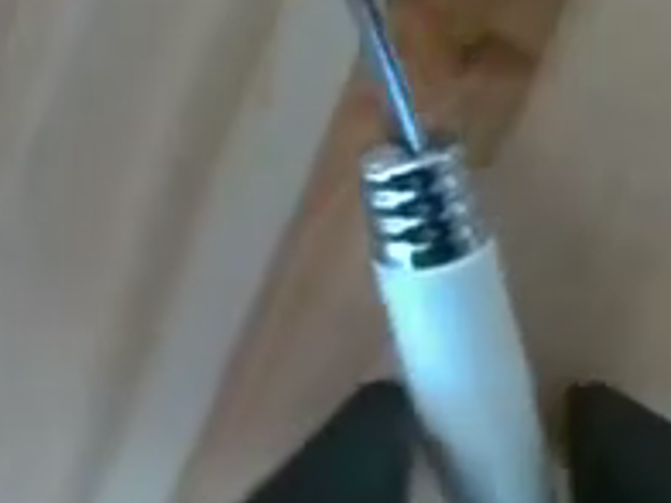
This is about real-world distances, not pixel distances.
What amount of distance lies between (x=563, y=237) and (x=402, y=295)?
0.02 meters

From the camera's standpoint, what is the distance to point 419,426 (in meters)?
0.10

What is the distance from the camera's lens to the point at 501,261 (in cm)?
9.3

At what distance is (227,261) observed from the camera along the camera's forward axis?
10.2 centimetres

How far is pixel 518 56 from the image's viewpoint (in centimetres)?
9.8

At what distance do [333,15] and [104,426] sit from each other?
0.144ft

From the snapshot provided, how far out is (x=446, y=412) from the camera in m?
0.09

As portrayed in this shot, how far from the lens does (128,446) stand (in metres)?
0.11

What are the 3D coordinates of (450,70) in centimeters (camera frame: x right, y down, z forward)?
(1.0, -1.6, 9.8)

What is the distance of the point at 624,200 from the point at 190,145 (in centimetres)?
4.0

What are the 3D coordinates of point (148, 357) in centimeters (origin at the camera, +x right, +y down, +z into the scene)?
(-1.7, 1.0, 10.4)

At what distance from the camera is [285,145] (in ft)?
0.33

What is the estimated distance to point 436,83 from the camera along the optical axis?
0.10 meters

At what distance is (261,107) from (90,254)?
0.067 feet

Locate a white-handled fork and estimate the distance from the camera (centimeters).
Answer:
(450,319), 9.0 centimeters
